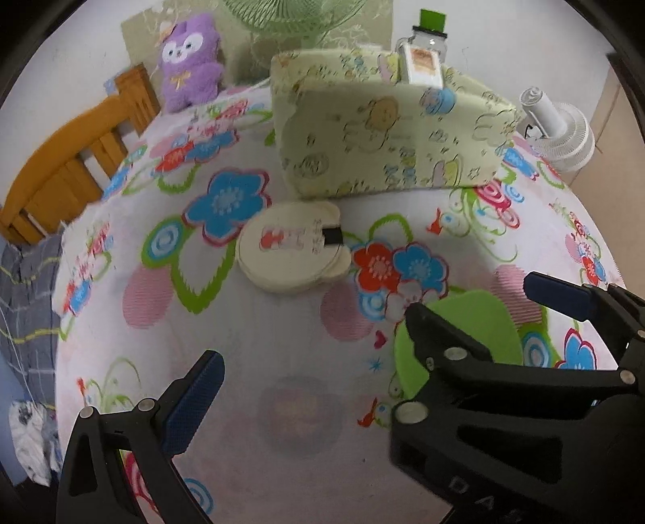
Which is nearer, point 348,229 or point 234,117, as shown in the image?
point 348,229

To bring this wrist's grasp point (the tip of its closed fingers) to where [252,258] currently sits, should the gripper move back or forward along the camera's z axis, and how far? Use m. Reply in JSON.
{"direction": "forward", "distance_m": 0.028}

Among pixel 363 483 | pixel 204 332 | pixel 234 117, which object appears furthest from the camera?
pixel 234 117

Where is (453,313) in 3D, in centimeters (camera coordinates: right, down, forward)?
(7.9, 1.9, 13.8)

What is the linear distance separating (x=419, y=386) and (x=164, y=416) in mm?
122

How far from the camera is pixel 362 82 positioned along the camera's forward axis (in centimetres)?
10.4

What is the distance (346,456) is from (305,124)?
0.189 metres

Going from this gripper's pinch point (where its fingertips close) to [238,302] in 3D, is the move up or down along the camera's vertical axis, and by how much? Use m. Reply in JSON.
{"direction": "up", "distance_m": 0.021}

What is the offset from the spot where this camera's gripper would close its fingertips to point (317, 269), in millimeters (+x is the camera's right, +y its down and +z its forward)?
(-4, -42, 22)

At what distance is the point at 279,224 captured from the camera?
0.562 feet

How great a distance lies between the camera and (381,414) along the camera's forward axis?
0.120 meters

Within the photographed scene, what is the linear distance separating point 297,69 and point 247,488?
354 millimetres

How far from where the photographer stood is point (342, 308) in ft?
0.494

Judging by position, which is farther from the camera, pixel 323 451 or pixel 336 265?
pixel 336 265

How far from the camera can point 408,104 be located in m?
0.115

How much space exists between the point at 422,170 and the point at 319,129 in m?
0.090

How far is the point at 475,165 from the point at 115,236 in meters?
0.358

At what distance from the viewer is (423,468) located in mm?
41

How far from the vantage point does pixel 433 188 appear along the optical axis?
199 millimetres

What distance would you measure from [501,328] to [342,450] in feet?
0.407

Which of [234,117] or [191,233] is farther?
[234,117]

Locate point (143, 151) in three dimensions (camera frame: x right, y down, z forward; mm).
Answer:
(-288, -207, 271)

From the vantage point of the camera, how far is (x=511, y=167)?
0.750ft

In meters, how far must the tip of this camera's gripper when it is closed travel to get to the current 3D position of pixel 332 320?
0.021

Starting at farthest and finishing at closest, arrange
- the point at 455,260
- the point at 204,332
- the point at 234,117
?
the point at 234,117 → the point at 455,260 → the point at 204,332

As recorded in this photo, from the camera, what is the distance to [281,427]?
11.8 centimetres

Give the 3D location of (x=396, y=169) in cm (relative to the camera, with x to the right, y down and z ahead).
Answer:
(5.3, -8.5, 16.8)
